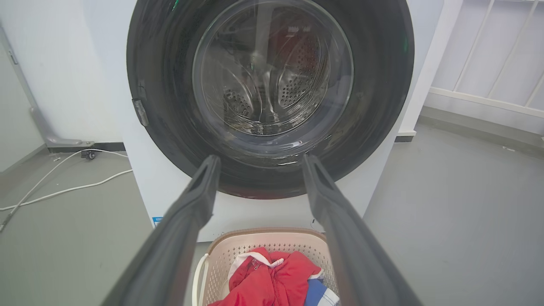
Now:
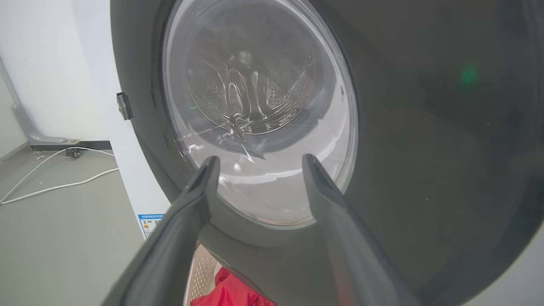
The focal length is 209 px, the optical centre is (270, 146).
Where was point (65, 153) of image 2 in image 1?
[81, 155]
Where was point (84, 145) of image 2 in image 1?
[98, 147]
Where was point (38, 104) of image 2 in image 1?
[54, 107]
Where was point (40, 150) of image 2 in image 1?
[57, 152]
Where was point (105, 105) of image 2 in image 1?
[119, 108]
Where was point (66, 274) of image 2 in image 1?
[82, 275]
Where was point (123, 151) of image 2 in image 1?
[138, 154]
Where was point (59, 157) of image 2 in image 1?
[75, 159]
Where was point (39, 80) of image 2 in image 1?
[55, 84]
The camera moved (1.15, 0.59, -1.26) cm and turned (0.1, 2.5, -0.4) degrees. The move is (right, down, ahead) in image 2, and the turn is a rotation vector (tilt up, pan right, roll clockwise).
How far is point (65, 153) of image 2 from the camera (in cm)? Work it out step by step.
Match in image 1: (81, 155)
Lens distortion: too large to triangulate
Depth by eye ≈ 98.3 cm
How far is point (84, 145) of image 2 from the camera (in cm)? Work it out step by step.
Match in image 1: (98, 147)
Lens distortion: small
Corrected for the turn = (98, 147) rotated by (-0.1, -2.5, 0.4) degrees = (82, 146)
Disparity in x = 82 - 84 = -2 px, too small to triangulate
Depth by eye ≈ 100.1 cm
